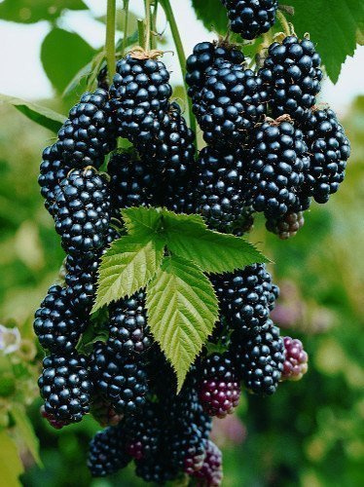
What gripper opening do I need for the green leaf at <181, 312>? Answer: 2.2 centimeters
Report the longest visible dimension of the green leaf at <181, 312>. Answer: 4.2 centimeters
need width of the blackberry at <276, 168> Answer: 1.8 centimeters
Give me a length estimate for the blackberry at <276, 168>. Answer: 3.0 centimeters
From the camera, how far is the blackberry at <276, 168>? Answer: 31.8 centimeters
